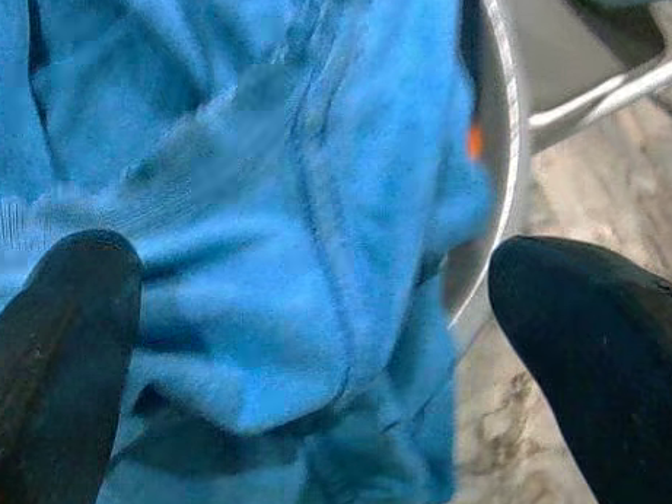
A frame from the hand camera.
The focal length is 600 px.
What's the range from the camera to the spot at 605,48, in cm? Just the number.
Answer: 62.0
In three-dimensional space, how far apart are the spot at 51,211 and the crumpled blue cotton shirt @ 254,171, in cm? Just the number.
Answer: 4.5
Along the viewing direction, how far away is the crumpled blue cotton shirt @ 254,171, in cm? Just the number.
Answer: 12.9
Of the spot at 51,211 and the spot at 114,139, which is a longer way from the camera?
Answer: spot at 114,139
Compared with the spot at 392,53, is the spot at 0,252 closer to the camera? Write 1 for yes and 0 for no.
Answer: 1
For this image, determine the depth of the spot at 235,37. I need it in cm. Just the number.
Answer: 13.6
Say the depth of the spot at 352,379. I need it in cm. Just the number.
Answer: 12.7
